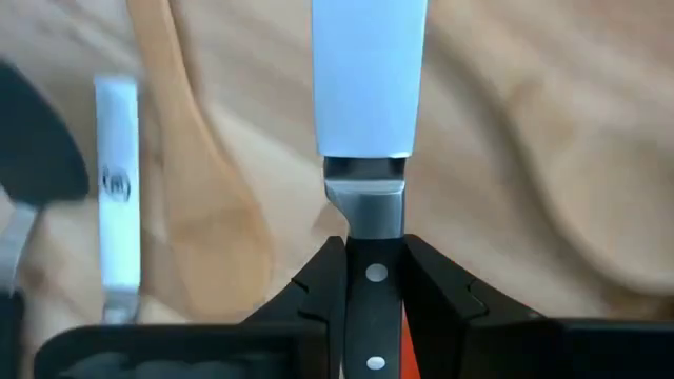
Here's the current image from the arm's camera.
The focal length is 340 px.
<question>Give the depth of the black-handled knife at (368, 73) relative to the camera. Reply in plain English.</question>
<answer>Its depth is about 7.8 centimeters.</answer>
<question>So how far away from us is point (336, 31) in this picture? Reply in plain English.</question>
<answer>Maybe 7.5 centimeters.</answer>
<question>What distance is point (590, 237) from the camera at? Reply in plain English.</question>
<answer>Estimated at 17.7 centimeters.</answer>
